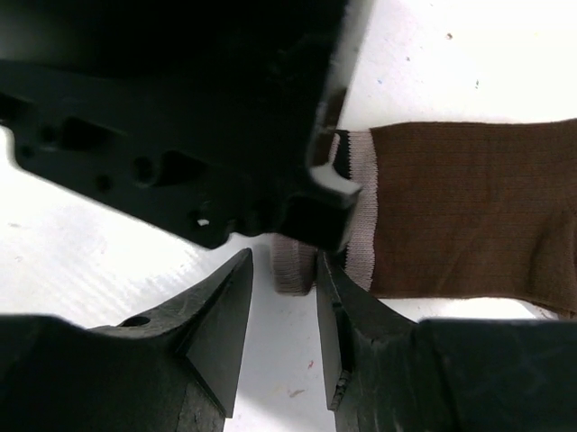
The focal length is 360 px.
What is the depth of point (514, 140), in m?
0.163
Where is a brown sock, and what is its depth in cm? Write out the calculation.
Pixel: (467, 204)
Edges: (455, 123), (455, 297)
Span in the image = 297 − 123 = 174 px
Physical span ≈ 8.0 cm
Depth = focal length × physical span ÷ span in the image = 360 × 8.0 ÷ 174 = 16.6 cm
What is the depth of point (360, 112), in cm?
16.1
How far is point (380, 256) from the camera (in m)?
0.158
